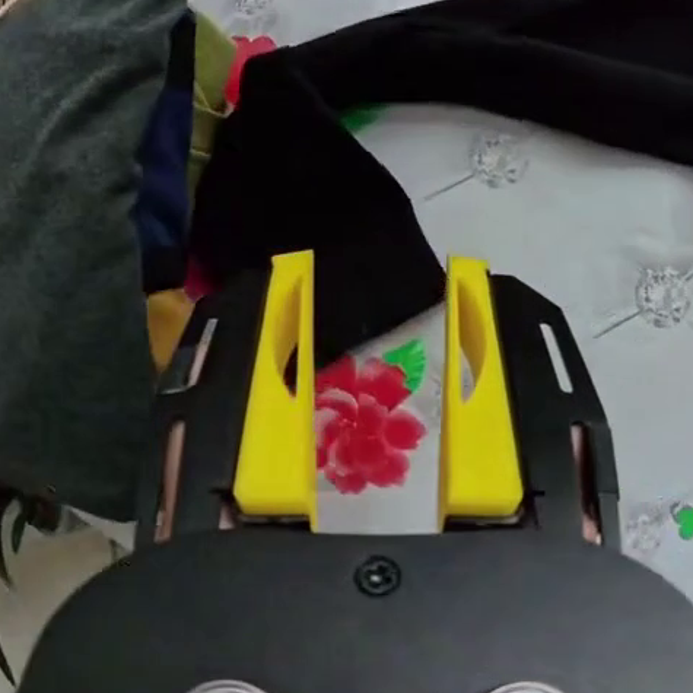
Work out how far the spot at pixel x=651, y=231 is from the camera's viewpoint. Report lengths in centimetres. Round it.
around 26 centimetres

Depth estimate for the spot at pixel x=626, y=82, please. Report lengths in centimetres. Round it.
around 24 centimetres

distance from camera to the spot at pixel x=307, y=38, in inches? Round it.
around 14 inches

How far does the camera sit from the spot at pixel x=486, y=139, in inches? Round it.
around 12 inches

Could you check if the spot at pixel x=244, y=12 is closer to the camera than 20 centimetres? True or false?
false

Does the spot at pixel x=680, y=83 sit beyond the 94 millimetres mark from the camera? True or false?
true

